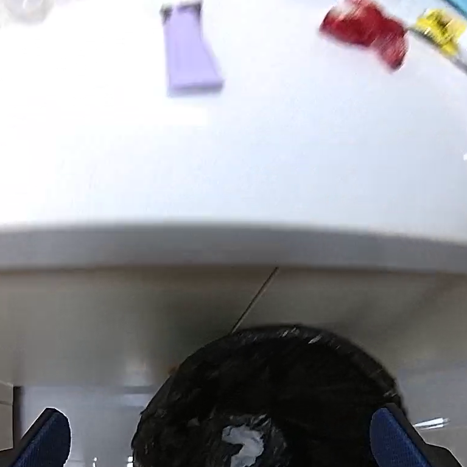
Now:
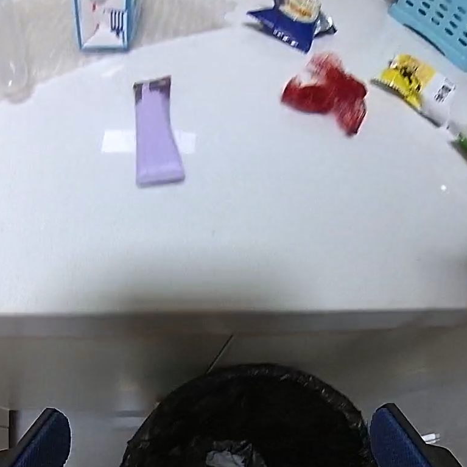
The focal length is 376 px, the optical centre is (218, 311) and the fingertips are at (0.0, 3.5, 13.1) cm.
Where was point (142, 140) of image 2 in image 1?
[174, 52]
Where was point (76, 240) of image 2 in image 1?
[98, 147]
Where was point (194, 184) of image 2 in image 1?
[234, 96]
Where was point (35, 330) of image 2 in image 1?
[48, 258]
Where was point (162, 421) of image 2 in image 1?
[181, 386]
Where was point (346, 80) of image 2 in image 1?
[385, 19]
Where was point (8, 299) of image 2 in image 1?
[17, 214]
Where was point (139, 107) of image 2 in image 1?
[168, 25]
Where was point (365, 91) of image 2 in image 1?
[404, 31]
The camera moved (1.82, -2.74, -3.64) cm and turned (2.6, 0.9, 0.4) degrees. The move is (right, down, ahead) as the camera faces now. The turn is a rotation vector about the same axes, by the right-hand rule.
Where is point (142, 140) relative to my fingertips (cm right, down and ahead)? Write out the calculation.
Match in image 1: (174, 52)
Lens distortion: too large to triangulate
Depth ≈ 21.0 cm
Right of the camera ≈ -4.6 cm
Down from the camera ≈ -10.5 cm
Offset = (right, down, depth) − fingertips = (-4.6, -10.5, 21.0) − (0.0, 3.5, 13.1) = (-4.6, -14.0, 7.9) cm
Between the fingers? no
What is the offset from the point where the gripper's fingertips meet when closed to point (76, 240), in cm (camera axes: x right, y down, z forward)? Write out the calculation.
Match in image 1: (98, 147)
Lens distortion: too large to triangulate
Depth ≈ 18.1 cm
Right of the camera ≈ -7.3 cm
Down from the camera ≈ -3.6 cm
Offset = (right, down, depth) − fingertips = (-7.3, -3.6, 18.1) − (0.0, 3.5, 13.1) = (-7.3, -7.1, 5.0) cm
Between the fingers? no
